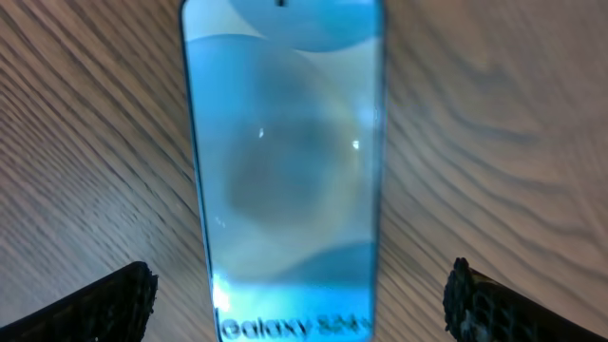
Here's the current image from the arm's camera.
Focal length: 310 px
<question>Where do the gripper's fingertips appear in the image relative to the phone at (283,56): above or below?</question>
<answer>below</answer>
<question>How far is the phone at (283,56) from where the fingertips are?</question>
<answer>0.081 m</answer>
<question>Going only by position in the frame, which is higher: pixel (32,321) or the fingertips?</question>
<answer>the fingertips</answer>
